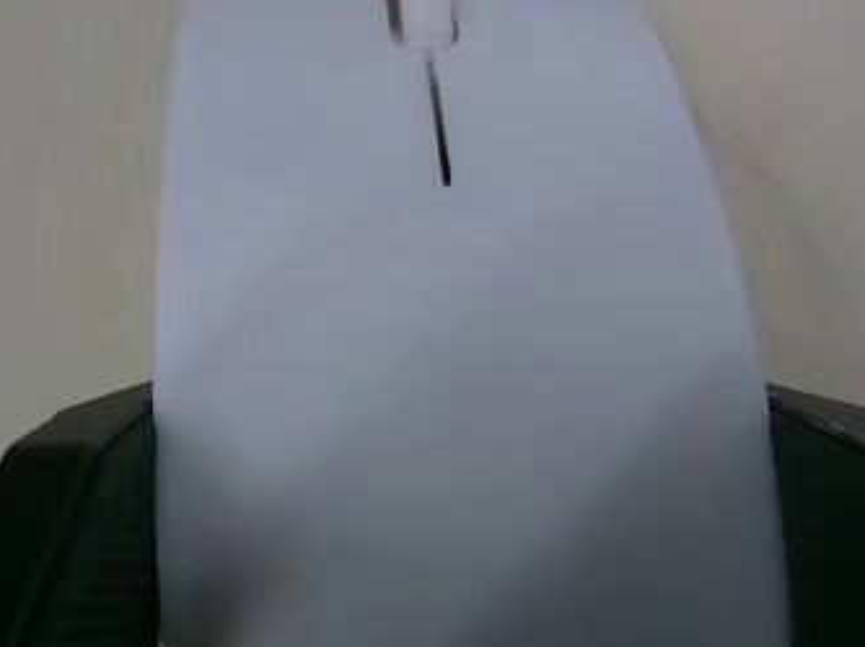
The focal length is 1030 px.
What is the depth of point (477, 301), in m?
0.087
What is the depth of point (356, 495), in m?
0.081
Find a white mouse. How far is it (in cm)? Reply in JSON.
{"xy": [475, 593], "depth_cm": 8.0}
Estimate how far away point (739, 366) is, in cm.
8.7
